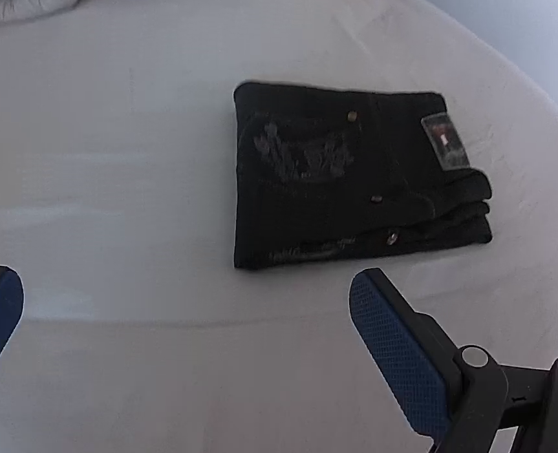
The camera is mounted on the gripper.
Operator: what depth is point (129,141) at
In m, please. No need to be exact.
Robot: 0.48 metres
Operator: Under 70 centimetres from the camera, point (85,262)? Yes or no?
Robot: Yes
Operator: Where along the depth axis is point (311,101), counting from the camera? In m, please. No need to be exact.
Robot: 0.51 metres
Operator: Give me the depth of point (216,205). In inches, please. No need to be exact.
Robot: 17 inches
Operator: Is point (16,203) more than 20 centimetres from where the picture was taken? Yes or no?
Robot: Yes
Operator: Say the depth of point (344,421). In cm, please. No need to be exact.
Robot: 28 centimetres
